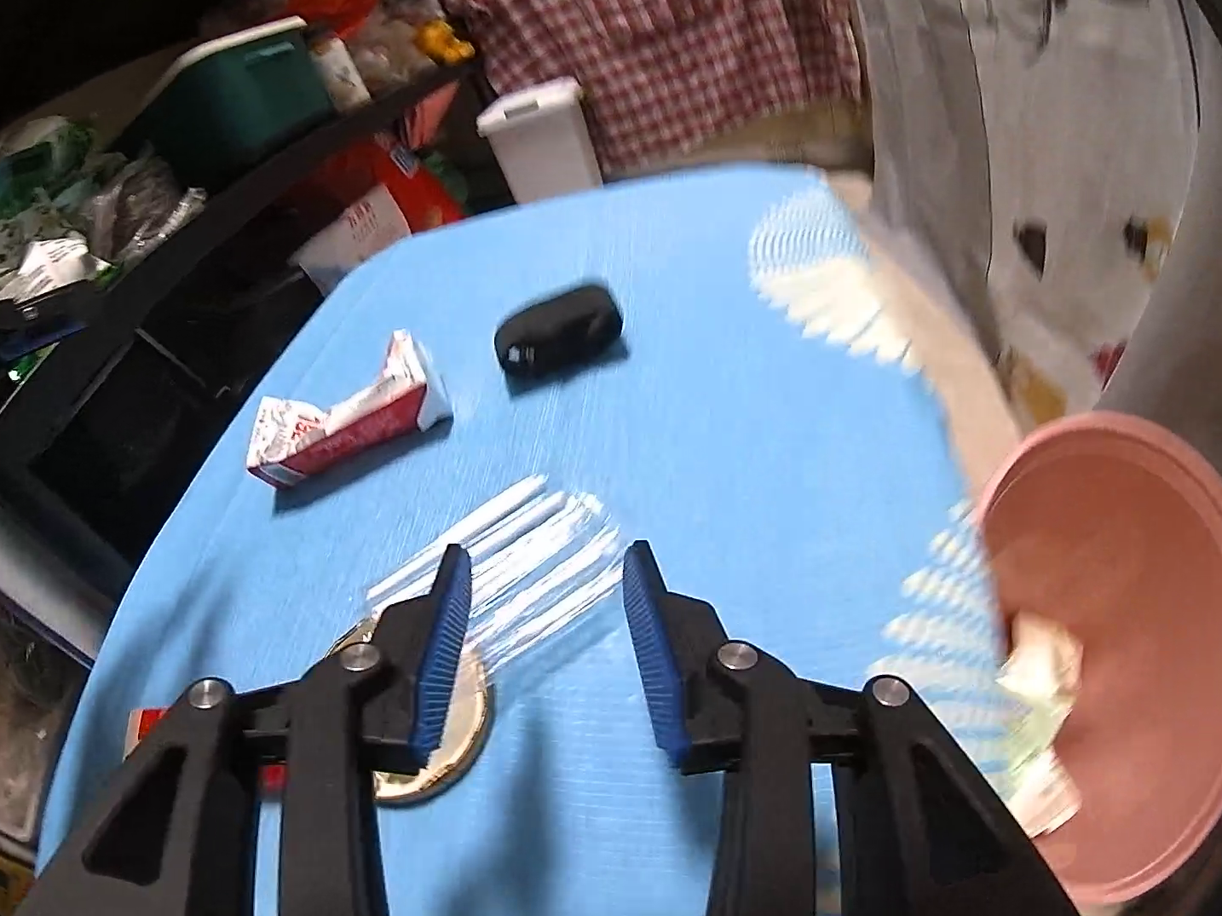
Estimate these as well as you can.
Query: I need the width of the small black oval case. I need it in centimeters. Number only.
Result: 4.3
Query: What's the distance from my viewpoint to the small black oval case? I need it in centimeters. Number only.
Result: 25.7
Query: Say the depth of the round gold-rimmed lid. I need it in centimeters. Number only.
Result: 14.5
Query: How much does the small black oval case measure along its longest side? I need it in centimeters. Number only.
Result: 6.6
